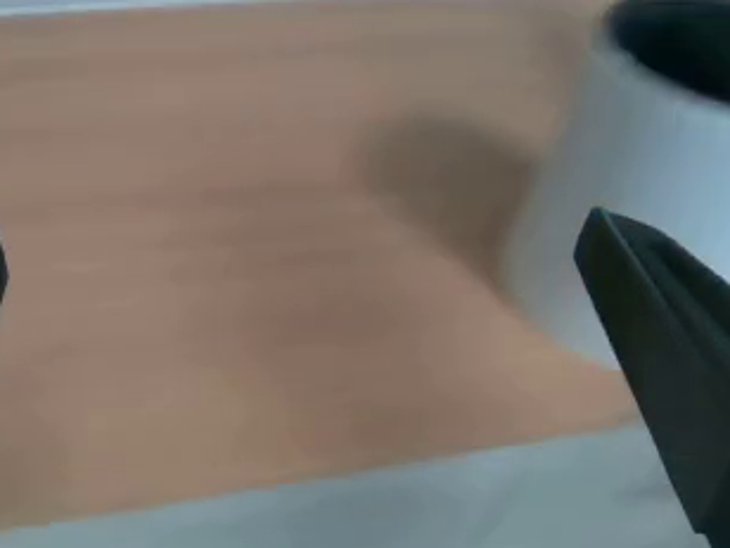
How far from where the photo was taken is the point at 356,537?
0.53 metres

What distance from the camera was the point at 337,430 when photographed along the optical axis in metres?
0.46

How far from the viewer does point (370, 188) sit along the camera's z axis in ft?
2.02

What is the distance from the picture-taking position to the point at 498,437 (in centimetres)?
48.0

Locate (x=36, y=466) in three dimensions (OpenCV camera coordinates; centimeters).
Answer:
(-18.3, 10.8, 40.6)

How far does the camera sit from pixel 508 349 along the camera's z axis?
527 mm

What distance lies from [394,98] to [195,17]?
0.22m

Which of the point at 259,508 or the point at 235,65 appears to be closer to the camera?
the point at 259,508

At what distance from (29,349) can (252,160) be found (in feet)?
0.80

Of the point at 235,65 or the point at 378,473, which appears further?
the point at 235,65

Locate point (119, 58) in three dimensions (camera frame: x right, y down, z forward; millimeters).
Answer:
(-227, -201, 682)

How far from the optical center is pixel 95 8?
2.409 feet

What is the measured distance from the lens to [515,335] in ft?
1.76

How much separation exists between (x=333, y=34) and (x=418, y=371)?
15.91 inches

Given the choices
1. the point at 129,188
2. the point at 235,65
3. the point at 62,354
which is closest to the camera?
the point at 62,354

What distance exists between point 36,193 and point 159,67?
19.4 centimetres

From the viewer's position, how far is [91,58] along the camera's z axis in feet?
2.21

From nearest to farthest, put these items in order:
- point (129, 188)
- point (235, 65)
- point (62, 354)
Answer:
1. point (62, 354)
2. point (129, 188)
3. point (235, 65)

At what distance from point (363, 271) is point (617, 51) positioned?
0.21 m

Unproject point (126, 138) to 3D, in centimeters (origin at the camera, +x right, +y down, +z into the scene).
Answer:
(-19.5, -11.2, 60.6)

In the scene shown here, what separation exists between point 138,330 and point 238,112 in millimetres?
249

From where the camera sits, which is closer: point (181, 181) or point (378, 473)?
point (378, 473)

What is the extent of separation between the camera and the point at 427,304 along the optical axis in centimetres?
54.2
